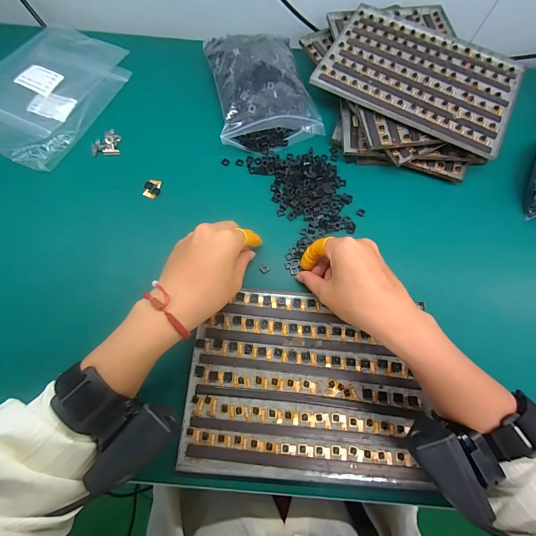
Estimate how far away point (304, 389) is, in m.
0.295
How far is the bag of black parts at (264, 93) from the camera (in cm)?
39.3
